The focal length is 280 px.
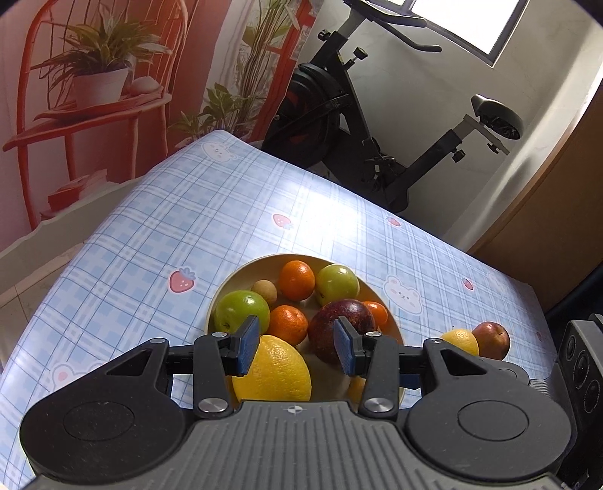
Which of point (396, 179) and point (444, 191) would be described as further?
point (444, 191)

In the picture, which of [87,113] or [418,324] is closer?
[418,324]

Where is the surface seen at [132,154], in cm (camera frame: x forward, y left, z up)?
(67.4, 49.2, 29.2)

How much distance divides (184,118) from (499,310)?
97.3cm

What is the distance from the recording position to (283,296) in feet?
0.947

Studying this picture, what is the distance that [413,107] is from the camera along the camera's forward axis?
3.732ft

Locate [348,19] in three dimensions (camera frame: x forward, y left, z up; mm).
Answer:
(824, -186, 947)

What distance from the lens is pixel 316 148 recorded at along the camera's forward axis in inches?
45.88

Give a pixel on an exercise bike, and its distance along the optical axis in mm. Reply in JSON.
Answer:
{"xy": [362, 124], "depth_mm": 1018}

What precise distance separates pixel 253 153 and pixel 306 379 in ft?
1.309

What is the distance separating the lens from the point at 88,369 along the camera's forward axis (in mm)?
168

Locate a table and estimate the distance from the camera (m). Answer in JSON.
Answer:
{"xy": [158, 241], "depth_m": 0.276}

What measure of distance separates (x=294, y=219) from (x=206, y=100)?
65.2 centimetres

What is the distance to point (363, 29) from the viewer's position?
3.412 ft

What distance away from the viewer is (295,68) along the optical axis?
95.6 cm

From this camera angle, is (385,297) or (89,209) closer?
(385,297)

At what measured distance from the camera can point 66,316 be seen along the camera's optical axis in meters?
0.183

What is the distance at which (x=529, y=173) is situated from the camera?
0.599m
